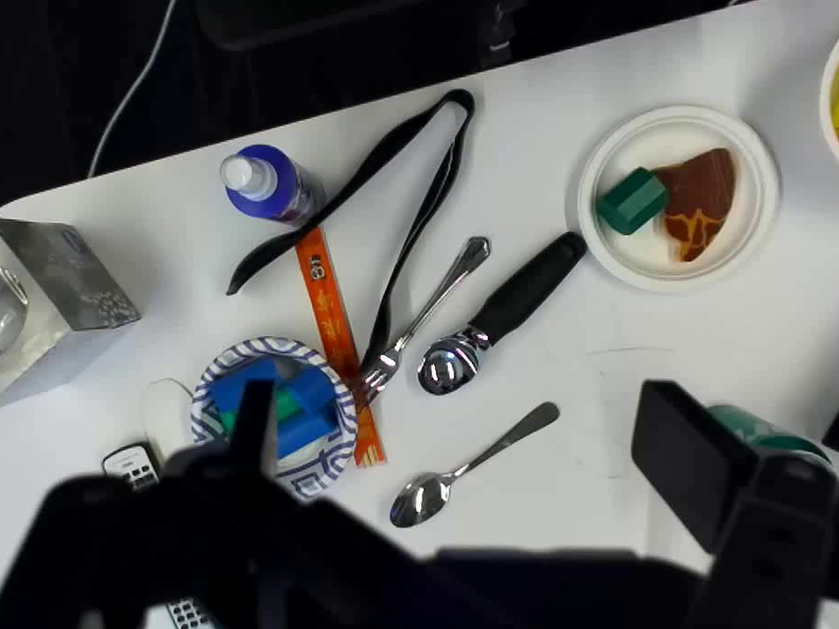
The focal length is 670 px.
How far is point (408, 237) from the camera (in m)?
0.57
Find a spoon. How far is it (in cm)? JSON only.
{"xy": [422, 497], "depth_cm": 60.4}
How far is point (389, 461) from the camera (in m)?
0.62
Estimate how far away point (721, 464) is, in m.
0.13
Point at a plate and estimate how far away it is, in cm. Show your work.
Location: (673, 132)
Endpoints: (644, 113), (711, 281)
Apparent size = √((711 − 644)² + (281 − 113)²) = 181 px
True size ≈ 14.7 cm
Distance from the camera = focal length × true size / apparent size = 670 × 14.7 / 181 = 54.4 cm
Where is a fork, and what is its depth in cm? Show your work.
Location: (379, 370)
Endpoints: (357, 397), (484, 237)
Apparent size = √((484 − 357)² + (397 − 237)²) = 204 px
True size ≈ 18.1 cm
Distance from the camera = focal length × true size / apparent size = 670 × 18.1 / 204 = 59.4 cm
